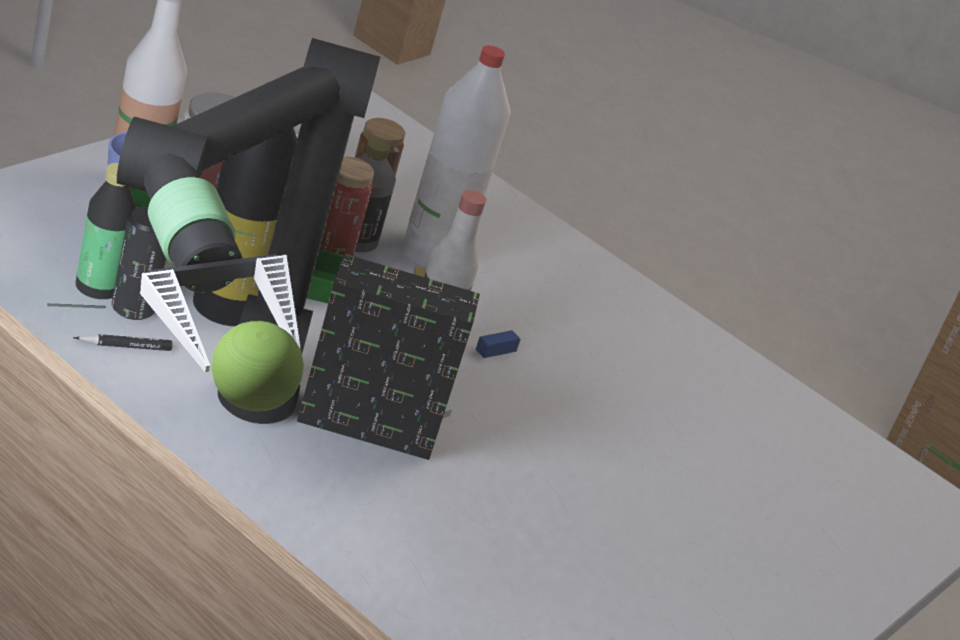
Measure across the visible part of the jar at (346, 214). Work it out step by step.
Physical size: about 12.6 cm
Opposite edges: (336, 253), (361, 160)
Size in pixels = sqrt((361 - 336)^2 + (253 - 160)^2) = 96 px
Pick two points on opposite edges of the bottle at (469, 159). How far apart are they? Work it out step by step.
Physical size: about 8.4 cm
Opposite edges: (430, 148), (493, 166)
Size in pixels = sqrt((493 - 430)^2 + (166 - 148)^2) = 66 px
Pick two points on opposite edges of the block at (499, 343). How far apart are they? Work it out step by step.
Physical size: about 5.9 cm
Opposite edges: (476, 348), (520, 339)
Size in pixels = sqrt((520 - 476)^2 + (348 - 339)^2) = 45 px
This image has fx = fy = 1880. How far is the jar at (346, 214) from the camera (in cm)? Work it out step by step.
Distance from the camera = focal length * physical size / size in pixels = 1880 * 12.6 / 96 = 246.8 cm
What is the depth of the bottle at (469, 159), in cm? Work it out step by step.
Distance from the camera = focal length * physical size / size in pixels = 1880 * 8.4 / 66 = 239.3 cm
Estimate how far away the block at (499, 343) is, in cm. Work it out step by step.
Distance from the camera = focal length * physical size / size in pixels = 1880 * 5.9 / 45 = 246.5 cm
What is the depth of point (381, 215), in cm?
247.8
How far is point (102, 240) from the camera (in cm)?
221.4
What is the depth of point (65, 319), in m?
2.21
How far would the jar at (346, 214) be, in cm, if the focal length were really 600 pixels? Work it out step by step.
Distance from the camera = focal length * physical size / size in pixels = 600 * 12.6 / 96 = 78.8 cm
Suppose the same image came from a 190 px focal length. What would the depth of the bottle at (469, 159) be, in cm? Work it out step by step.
Distance from the camera = focal length * physical size / size in pixels = 190 * 8.4 / 66 = 24.2 cm
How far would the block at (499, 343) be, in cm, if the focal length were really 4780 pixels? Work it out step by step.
Distance from the camera = focal length * physical size / size in pixels = 4780 * 5.9 / 45 = 626.7 cm
